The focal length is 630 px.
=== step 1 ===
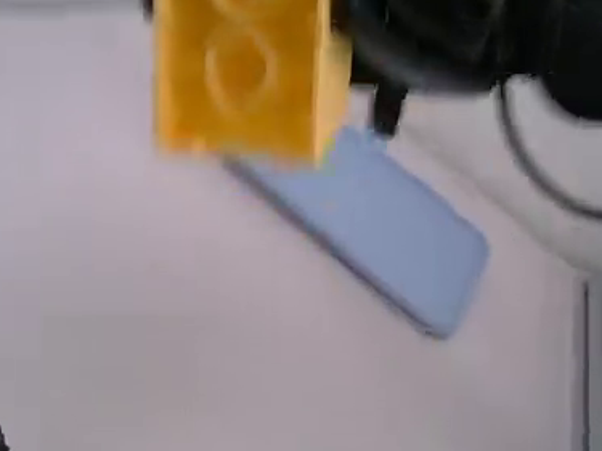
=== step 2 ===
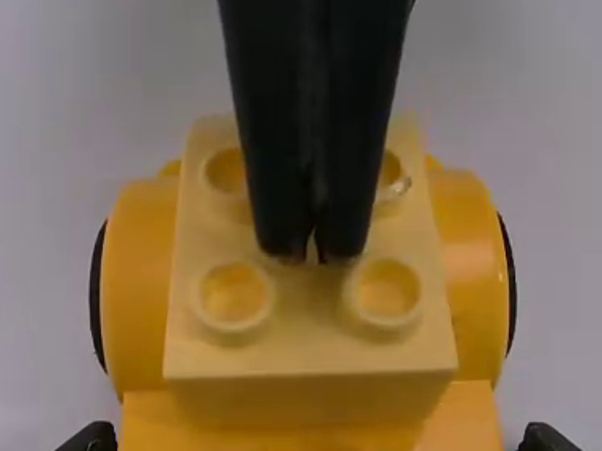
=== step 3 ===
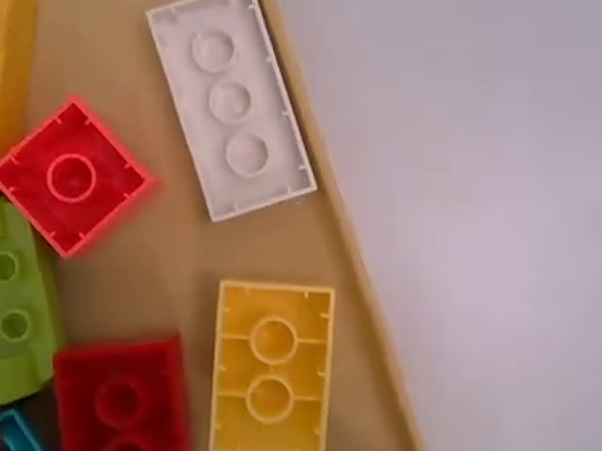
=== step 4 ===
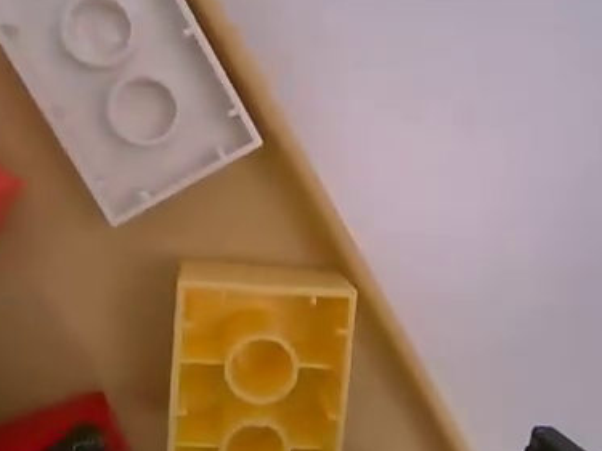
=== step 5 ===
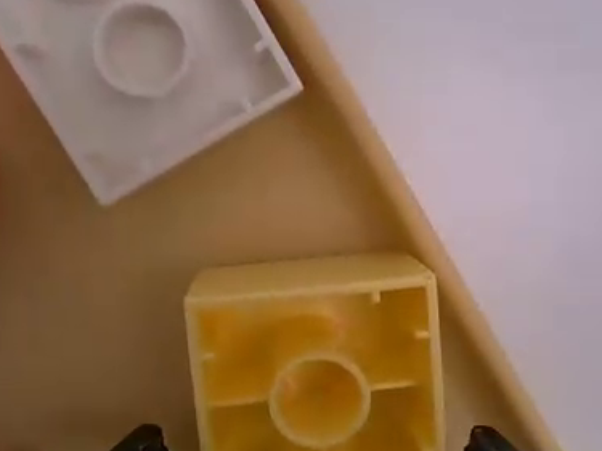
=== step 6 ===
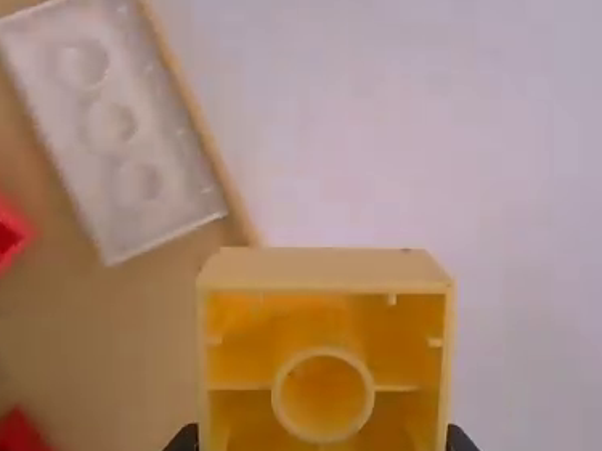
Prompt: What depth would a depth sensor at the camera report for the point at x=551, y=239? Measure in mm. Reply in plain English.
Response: 206 mm, roughly.

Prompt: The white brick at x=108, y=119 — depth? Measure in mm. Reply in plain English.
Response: 157 mm.

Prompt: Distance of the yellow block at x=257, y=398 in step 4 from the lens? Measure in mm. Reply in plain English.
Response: Around 110 mm.

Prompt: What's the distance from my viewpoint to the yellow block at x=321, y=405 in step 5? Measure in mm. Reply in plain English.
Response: 83 mm.

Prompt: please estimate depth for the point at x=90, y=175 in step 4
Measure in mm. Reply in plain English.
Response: I'd say 114 mm.

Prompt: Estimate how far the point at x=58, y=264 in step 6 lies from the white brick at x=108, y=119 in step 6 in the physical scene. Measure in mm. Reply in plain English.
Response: Around 41 mm.

